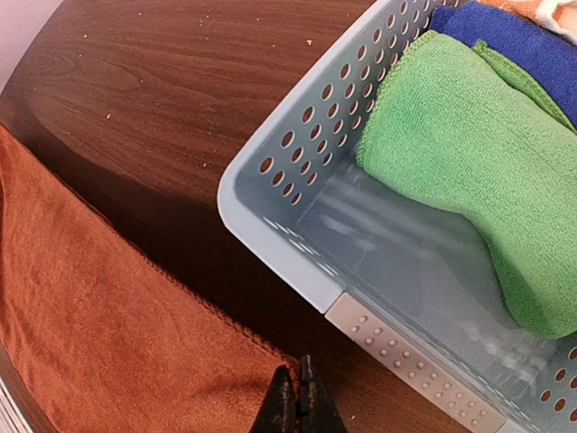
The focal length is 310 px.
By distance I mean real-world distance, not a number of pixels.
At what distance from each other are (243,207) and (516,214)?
0.371 feet

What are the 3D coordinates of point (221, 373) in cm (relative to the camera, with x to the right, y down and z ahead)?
(-4.9, 10.8, 18.5)

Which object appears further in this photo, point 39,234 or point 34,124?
point 34,124

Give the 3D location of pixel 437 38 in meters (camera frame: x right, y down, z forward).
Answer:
(0.074, -0.090, 0.127)

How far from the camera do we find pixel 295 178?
0.156 meters

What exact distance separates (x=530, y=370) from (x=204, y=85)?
1.097ft

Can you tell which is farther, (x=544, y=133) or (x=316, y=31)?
(x=316, y=31)

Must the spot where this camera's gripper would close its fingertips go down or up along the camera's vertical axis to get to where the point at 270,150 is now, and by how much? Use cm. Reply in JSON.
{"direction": "up", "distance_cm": 8.2}

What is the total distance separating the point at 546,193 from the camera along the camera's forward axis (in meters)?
0.098

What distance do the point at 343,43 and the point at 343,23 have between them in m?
0.143

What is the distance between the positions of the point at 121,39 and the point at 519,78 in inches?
17.33

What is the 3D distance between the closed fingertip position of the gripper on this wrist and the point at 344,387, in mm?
95

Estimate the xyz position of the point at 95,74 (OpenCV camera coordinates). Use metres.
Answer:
(-0.263, -0.186, 0.318)

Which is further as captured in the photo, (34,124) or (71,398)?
(34,124)

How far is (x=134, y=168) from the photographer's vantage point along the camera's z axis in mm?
250

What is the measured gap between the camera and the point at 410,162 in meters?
0.138

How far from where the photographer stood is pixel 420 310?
6.43 inches

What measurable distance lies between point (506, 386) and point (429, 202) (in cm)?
12.9

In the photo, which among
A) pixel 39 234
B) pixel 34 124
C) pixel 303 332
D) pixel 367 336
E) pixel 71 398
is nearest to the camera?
pixel 367 336

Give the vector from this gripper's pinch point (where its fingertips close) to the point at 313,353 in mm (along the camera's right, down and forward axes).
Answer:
(11, 31, 84)

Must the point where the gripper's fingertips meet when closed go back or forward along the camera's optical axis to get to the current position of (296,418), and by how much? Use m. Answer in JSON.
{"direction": "back", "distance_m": 0.025}

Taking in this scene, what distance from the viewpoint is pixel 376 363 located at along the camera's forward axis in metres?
0.165

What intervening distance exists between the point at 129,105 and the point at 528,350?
400 millimetres

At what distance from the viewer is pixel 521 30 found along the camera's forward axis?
0.122m

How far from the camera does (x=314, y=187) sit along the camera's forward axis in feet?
0.592

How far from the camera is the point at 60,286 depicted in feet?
0.797

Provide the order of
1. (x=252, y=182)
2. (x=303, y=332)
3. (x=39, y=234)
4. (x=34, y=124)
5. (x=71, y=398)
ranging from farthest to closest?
(x=34, y=124), (x=39, y=234), (x=71, y=398), (x=303, y=332), (x=252, y=182)
